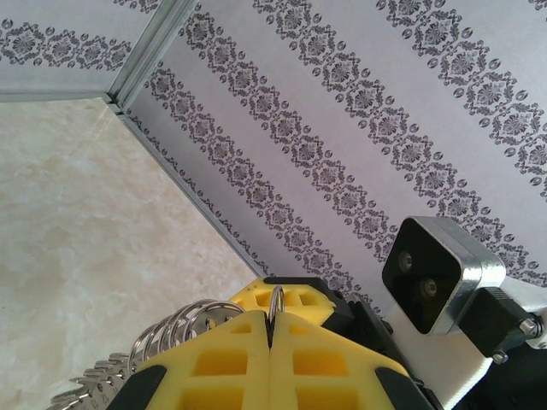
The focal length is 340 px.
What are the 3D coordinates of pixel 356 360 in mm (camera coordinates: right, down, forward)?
(18, 30, 66)

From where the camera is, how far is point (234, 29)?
0.596 metres

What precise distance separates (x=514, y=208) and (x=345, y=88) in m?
0.331

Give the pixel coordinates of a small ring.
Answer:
(276, 301)

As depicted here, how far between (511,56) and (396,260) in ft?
1.569

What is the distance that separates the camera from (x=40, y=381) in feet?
1.037

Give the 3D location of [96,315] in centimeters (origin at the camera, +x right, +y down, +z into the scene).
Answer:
(-20.0, 12.6, 38.9)

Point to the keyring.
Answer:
(175, 329)

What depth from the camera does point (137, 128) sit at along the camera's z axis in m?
0.714

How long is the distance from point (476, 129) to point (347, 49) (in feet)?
0.778

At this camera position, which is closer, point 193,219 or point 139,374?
point 139,374

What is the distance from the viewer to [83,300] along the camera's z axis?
38.9cm

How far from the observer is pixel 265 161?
65.5cm

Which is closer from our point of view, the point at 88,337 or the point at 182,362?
the point at 182,362

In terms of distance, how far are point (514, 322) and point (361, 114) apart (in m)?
0.491

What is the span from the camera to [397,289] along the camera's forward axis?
0.535 feet

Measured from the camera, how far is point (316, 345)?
7.2 cm

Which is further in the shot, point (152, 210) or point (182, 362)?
point (152, 210)

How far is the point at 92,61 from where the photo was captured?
59.4 cm
